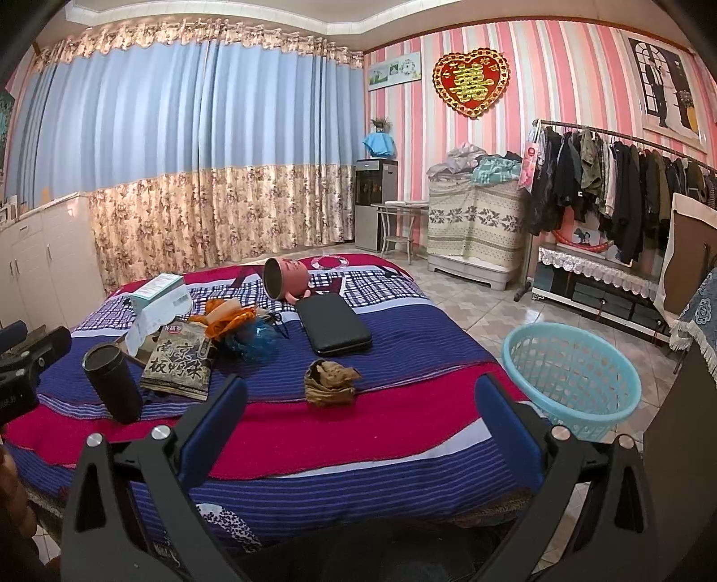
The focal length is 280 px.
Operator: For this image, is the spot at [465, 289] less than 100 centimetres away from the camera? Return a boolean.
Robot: False
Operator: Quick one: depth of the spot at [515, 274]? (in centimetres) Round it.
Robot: 201
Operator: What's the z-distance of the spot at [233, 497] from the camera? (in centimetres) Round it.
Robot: 16
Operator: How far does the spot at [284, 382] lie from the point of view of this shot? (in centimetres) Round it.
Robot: 30
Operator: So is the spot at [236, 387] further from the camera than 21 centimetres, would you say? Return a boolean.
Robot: False
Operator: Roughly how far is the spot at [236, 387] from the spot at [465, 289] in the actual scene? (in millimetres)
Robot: 2058
